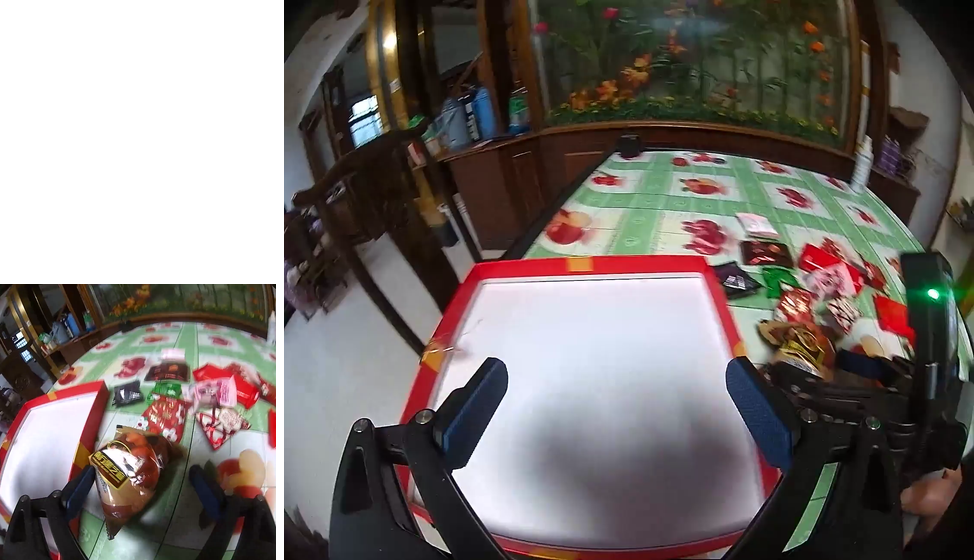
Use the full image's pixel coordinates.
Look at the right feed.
Of the pair the shallow red-rimmed white cardboard tray at (715, 290) and point (747, 110), the one farther out is point (747, 110).
Seen from the camera, of point (508, 296) and point (481, 208) the further one is point (481, 208).
The depth at point (719, 157) is 621 millimeters.
Point (445, 156) lies at roughly 1297 millimeters from the camera.
From the shallow red-rimmed white cardboard tray at (715, 290) to point (481, 208) it is 1655 millimeters.
Between point (747, 110) and point (674, 259), the distance is 1312 millimeters.
As the crow flies, point (449, 221) to point (719, 157) is 1947 millimeters.
